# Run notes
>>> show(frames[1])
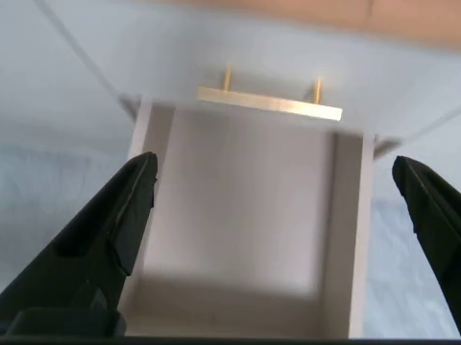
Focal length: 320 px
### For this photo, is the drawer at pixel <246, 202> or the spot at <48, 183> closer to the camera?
The drawer at pixel <246, 202>.

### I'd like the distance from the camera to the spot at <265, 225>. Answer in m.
0.579 m.

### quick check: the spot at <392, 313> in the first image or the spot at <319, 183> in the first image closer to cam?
The spot at <319, 183> in the first image.

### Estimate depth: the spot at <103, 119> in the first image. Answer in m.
0.501 m.

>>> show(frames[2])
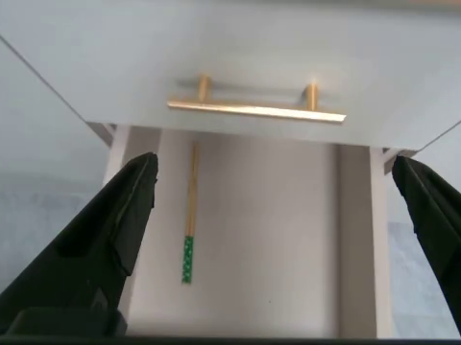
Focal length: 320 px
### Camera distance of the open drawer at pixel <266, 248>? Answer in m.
0.504 m.

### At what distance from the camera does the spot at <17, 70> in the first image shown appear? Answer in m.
0.364 m.

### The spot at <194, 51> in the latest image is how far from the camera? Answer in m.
0.226 m.

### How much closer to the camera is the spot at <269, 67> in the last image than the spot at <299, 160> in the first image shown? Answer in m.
0.352 m.

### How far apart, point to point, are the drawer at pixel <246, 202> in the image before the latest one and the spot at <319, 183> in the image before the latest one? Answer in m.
0.142 m.

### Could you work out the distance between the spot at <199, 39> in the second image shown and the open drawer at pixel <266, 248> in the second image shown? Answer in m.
0.368 m.

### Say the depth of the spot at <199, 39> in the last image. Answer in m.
0.215 m.

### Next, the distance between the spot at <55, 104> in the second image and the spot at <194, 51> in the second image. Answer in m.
0.181 m.

